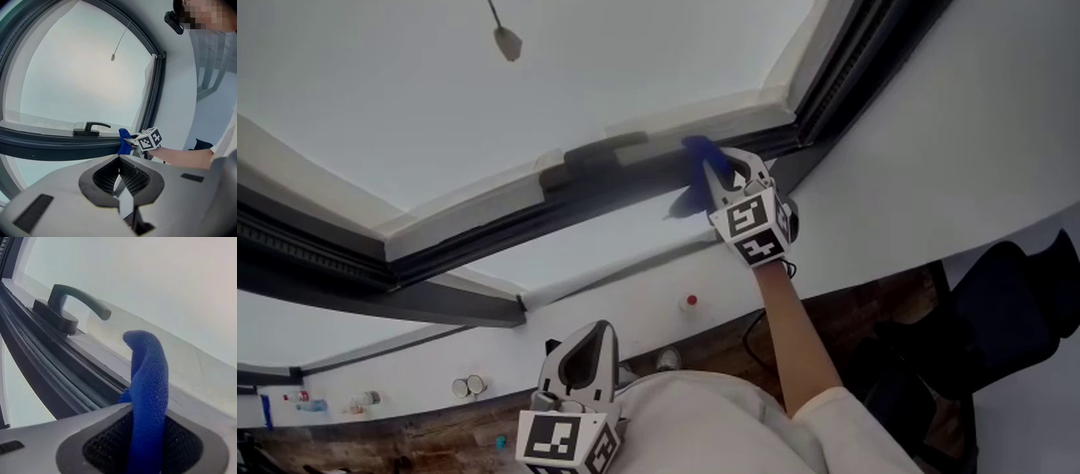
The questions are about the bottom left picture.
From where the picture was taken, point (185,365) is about 138 mm away.
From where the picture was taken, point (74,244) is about 213 mm away.
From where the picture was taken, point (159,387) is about 90 mm away.
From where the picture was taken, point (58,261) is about 245 mm away.
